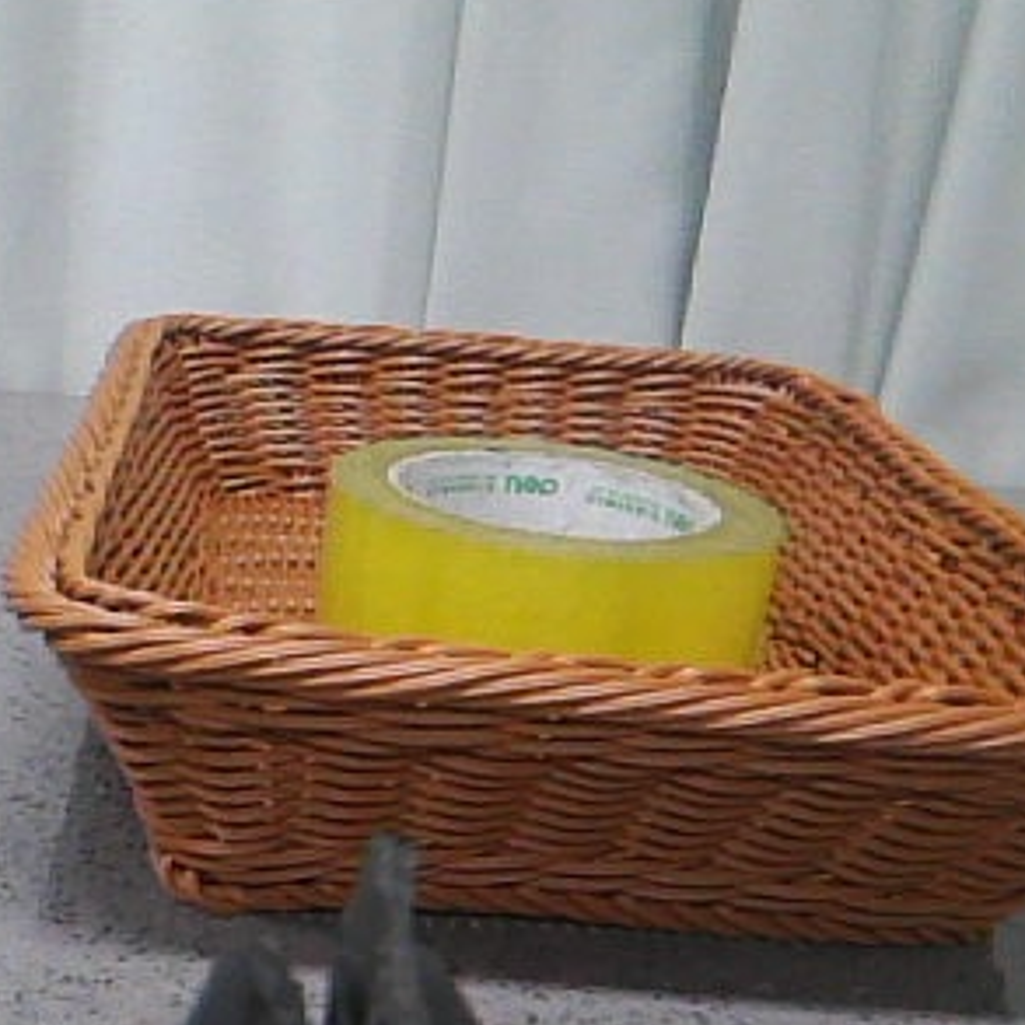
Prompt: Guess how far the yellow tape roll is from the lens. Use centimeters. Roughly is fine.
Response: 37 centimetres

